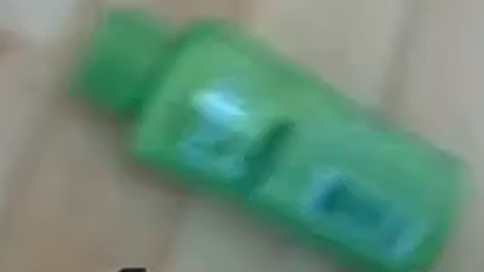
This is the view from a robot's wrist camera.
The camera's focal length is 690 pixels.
Question: I need the width of the bright green bottle at pixel 245,124. Measure in centimeters. Format: JSON
Answer: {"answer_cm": 3.4}

Question: Measure longest side of the bright green bottle at pixel 245,124. Measure in centimeters. Format: JSON
Answer: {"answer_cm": 9.7}

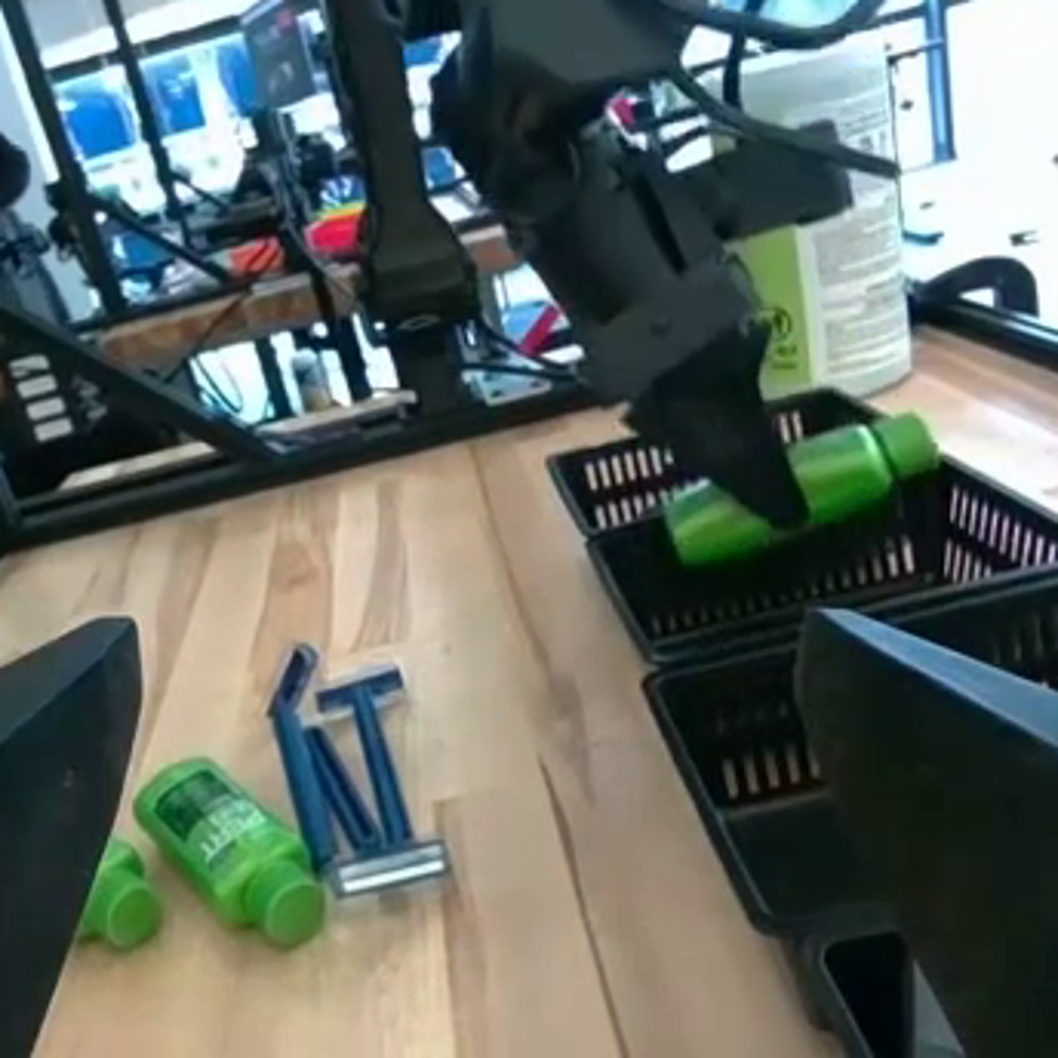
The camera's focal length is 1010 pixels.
Question: I need the width of the green tube at pixel 241,859. Measure in centimeters. Format: JSON
Answer: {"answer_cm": 3.4}

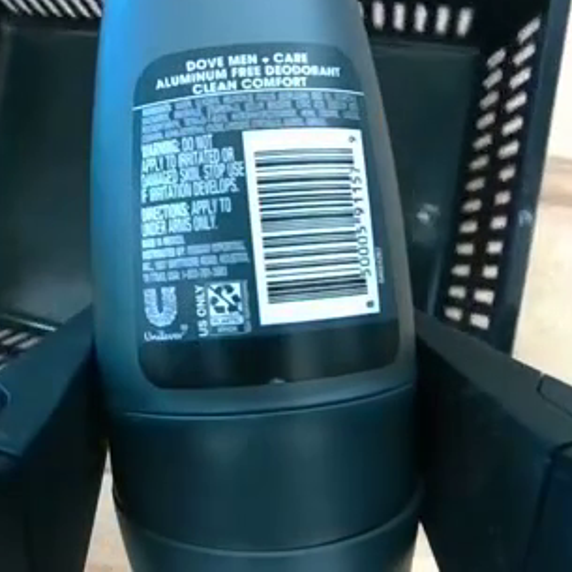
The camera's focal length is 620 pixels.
Question: I need the width of the bottle label. Measure in centimeters. Format: JSON
Answer: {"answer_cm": 3.0}

